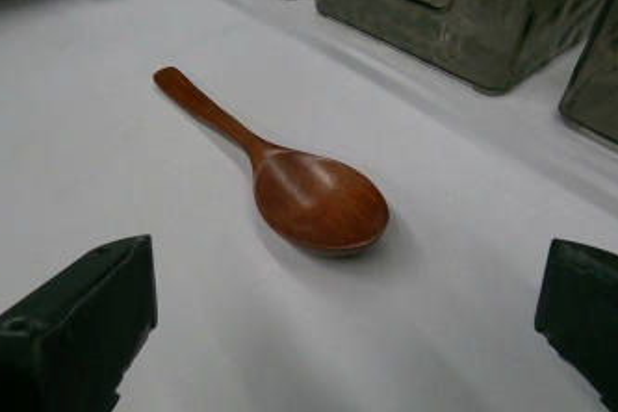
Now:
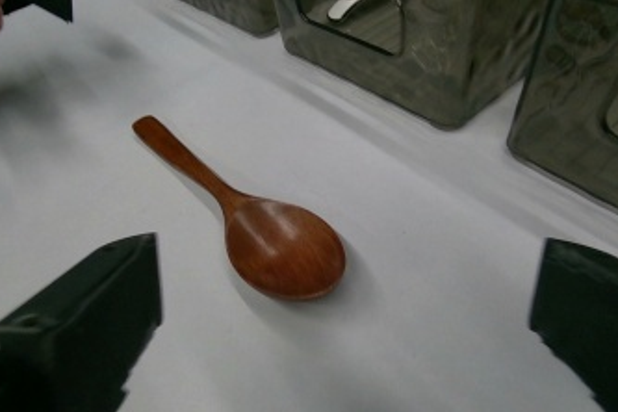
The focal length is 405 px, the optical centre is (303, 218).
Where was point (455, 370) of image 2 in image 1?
[505, 335]
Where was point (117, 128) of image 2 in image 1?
[135, 78]
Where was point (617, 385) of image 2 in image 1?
on the gripper
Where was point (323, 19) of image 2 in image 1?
out of view
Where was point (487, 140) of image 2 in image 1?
[536, 104]
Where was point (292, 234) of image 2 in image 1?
[326, 188]
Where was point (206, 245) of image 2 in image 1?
[230, 197]
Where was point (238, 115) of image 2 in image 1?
[266, 72]
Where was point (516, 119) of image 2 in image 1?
[574, 81]
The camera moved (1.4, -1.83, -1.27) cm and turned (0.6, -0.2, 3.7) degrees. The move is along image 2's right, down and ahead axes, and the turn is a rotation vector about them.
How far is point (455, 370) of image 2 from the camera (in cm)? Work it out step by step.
Match in image 1: (505, 335)
Lens distortion: small
With the camera's turn undone = (505, 335) rotated by (-0.6, 0.2, -3.7) degrees = (515, 326)
Shift in x = 515 − 455 = 60 px
Pixels from centre = 515 − 303 = 212 px
Depth = (focal length × move right − pixels from centre × move ahead) / shift = (405 × 1.4 − 212 × (-1.27)) / 60 = (567 − (-269.24)) / 60 = 836.24 / 60 = 13.9 cm
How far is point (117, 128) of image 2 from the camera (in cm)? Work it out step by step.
Match in image 1: (135, 78)
Lens distortion: small
With the camera's turn undone = (135, 78) rotated by (-0.6, 0.2, -3.7) degrees = (129, 94)
Shift in y = 94 − 128 = -34 px
Pixels from centre = 94 − 218 = -124 px
Depth = (focal length × move down − pixels from centre × move ahead) / shift = (405 × (-1.83) − (-124) × (-1.27)) / (-34) = (-741.15 − 157.48) / (-34) = -898.63 / (-34) = 26.4 cm
